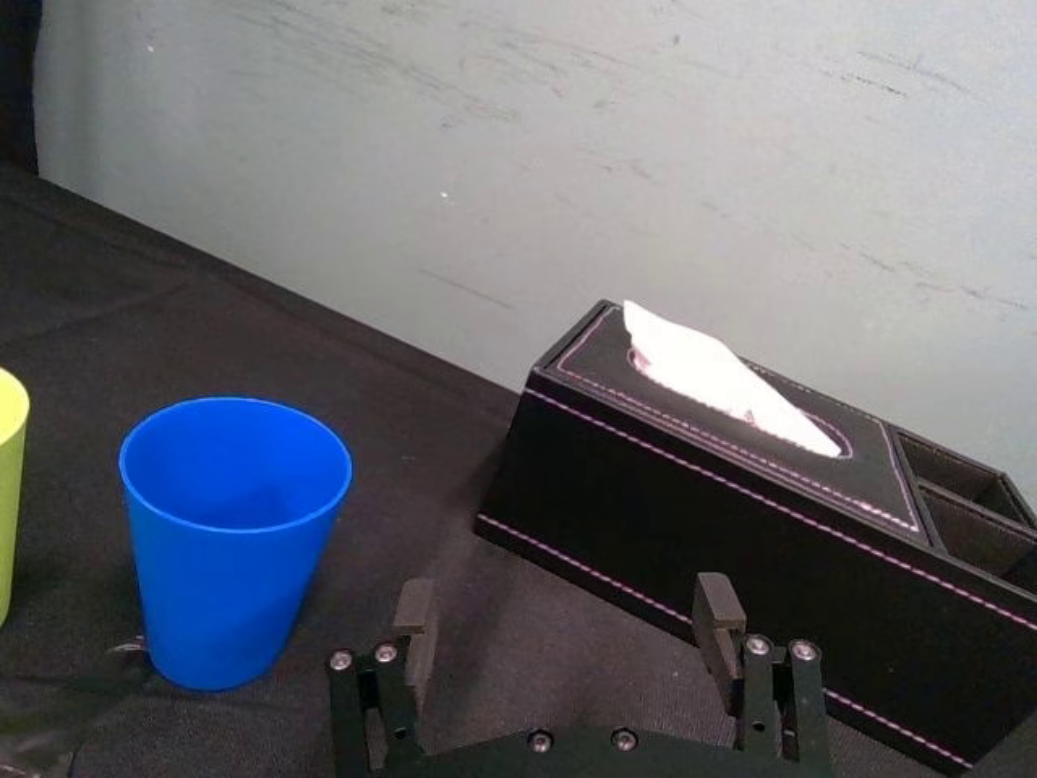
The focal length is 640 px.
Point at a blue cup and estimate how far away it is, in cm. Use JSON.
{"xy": [234, 537], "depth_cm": 16.6}
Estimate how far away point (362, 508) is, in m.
0.307
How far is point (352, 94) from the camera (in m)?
0.679
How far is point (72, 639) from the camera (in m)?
0.210
